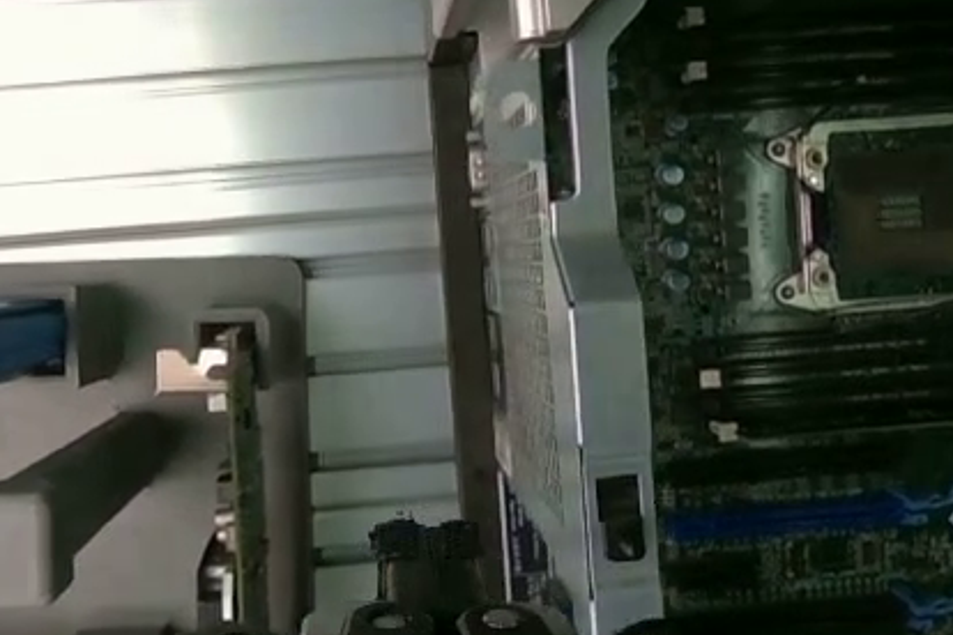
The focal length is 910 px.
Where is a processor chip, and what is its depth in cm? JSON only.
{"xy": [898, 185], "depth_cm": 35.4}
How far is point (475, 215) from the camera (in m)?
0.352
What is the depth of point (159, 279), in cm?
36.7
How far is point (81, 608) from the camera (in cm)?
36.8
